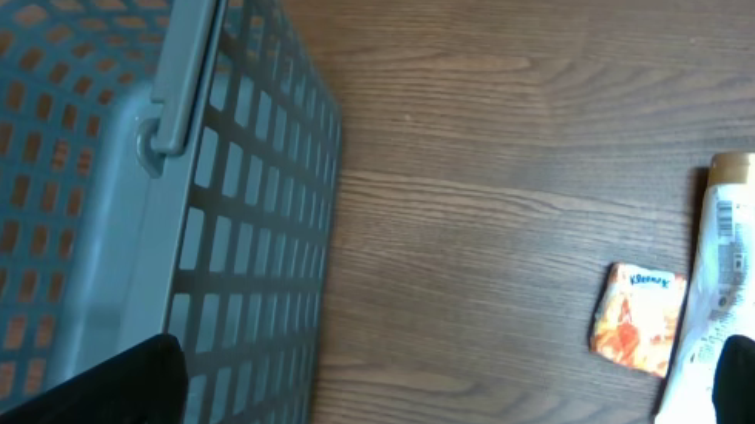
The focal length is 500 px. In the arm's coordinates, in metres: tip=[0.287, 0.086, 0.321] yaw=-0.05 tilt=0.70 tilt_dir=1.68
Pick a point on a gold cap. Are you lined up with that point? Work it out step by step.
Gold cap: at (746, 168)
Spot straight below the gripper: (494, 321)
Offset right in the picture ≈ 0.187 m
Offset up in the picture ≈ 0.109 m
Picture right, in the arm's axes = (cos(yaw), sin(yaw)) = (cos(-0.05), sin(-0.05)) = (0.999, -0.050)
Picture up, in the arm's axes = (-sin(yaw), cos(yaw)) = (0.050, 0.999)
Move = offset right × picture right + offset up × picture up = 0.187 × (0.999, -0.050) + 0.109 × (0.050, 0.999) = (0.192, 0.100) m
New position = tip + move = (0.287, 0.086) + (0.192, 0.100) = (0.479, 0.186) m
Distance to move = √(0.192² + 0.100²) = 0.216 m
Lined up (within 0.02 m)? 0.216 ≥ 0.02, so no
